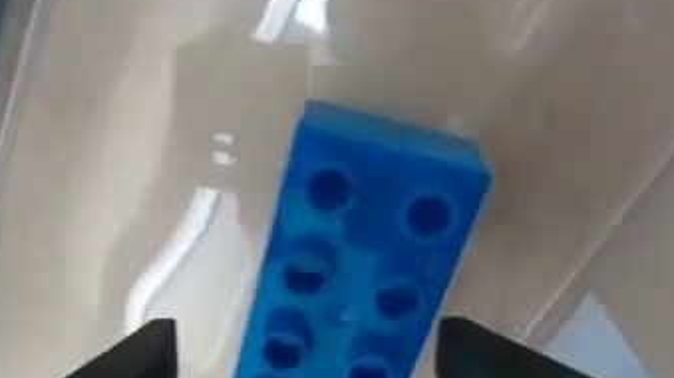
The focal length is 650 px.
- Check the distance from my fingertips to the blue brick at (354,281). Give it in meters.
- 0.014 meters
